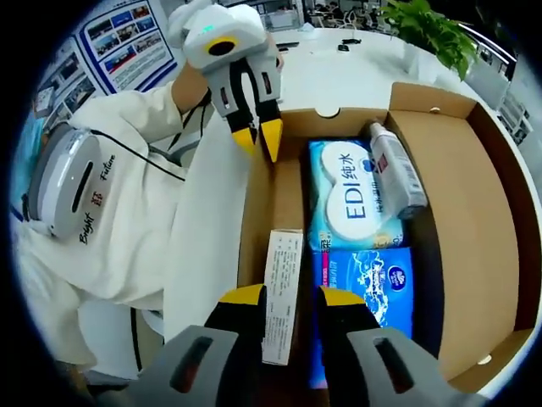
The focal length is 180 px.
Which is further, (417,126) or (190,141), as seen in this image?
(190,141)

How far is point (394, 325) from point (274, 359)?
0.101 metres

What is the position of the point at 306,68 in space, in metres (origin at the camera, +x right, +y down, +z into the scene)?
(0.063, -0.425, 0.425)

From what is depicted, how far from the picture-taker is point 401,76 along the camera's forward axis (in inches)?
14.66

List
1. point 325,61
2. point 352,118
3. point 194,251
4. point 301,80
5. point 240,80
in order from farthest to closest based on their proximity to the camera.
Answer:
1. point 325,61
2. point 301,80
3. point 194,251
4. point 352,118
5. point 240,80

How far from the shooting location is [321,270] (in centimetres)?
13.8

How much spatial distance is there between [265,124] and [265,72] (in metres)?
0.058

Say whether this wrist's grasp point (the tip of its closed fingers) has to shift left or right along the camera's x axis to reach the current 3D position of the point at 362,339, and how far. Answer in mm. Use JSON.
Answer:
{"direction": "right", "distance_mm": 17}

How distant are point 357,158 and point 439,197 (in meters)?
0.096

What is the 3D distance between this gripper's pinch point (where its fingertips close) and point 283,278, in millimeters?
14

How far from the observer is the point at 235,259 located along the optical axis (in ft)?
0.708

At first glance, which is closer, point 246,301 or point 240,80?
point 246,301

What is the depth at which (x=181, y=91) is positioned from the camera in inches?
10.69

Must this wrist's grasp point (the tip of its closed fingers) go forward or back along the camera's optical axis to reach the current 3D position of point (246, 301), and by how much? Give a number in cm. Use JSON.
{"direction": "back", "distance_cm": 4.2}

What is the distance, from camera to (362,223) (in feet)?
0.479

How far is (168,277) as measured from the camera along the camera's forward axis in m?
0.216

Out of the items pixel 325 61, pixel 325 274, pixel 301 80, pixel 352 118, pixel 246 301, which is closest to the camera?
pixel 246 301

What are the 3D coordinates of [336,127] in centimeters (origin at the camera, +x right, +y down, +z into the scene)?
(6.2, -9.6, 19.6)

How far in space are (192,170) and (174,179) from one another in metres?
0.042

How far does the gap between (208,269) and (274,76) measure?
9.66 inches

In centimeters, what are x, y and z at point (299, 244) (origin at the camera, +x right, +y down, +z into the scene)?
(1.1, 3.1, 14.2)

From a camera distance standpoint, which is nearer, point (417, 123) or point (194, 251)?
point (417, 123)

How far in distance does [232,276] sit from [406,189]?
8.34 inches

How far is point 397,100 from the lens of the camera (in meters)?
0.151

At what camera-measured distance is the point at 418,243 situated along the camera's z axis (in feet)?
0.407

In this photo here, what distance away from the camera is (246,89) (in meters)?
0.402

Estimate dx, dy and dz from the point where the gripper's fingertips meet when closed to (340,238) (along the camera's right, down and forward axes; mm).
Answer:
(37, -27, 23)
